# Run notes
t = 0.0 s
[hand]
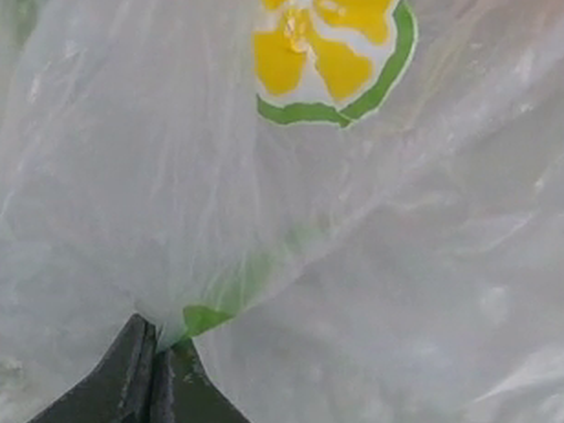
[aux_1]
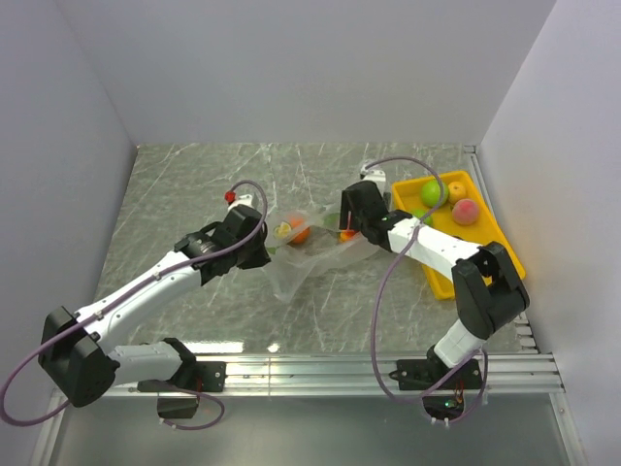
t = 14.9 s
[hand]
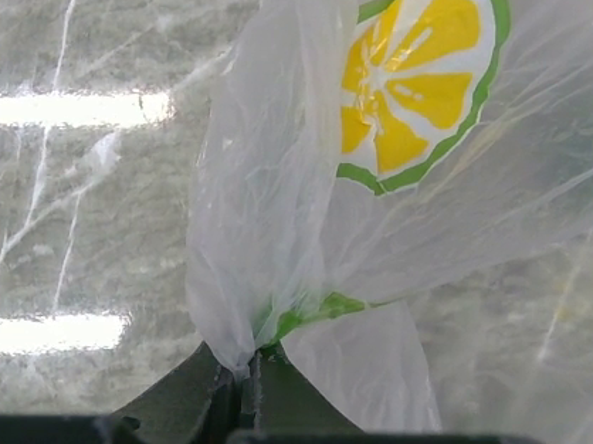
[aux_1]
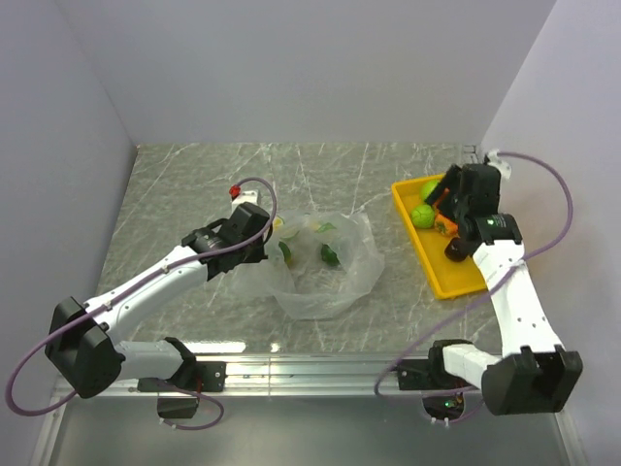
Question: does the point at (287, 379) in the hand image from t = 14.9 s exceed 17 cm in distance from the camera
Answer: no

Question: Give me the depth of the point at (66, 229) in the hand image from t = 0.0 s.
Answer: The picture puts the point at (66, 229) in the hand image from t = 0.0 s at a depth of 25.7 cm.

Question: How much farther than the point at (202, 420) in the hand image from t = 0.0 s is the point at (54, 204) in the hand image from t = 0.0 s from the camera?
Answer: Relative to the camera, the point at (54, 204) in the hand image from t = 0.0 s is deeper than the point at (202, 420) in the hand image from t = 0.0 s by 16.4 cm.

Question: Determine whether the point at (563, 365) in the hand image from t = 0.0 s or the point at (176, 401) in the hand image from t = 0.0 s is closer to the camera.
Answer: The point at (563, 365) in the hand image from t = 0.0 s and the point at (176, 401) in the hand image from t = 0.0 s differ in depth, and the closer of them is the point at (176, 401) in the hand image from t = 0.0 s.

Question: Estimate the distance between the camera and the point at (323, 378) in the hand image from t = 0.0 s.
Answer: The depth of the point at (323, 378) in the hand image from t = 0.0 s is 33.2 cm.

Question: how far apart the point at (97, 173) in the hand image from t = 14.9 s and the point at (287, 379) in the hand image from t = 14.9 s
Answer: The estimated distance from the point at (287, 379) in the hand image from t = 14.9 s to the point at (97, 173) in the hand image from t = 14.9 s is 19.7 cm.

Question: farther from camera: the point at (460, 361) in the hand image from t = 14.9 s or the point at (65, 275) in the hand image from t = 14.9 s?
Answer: Comparing the point at (460, 361) in the hand image from t = 14.9 s with the point at (65, 275) in the hand image from t = 14.9 s, the object at greater depth is the point at (460, 361) in the hand image from t = 14.9 s.

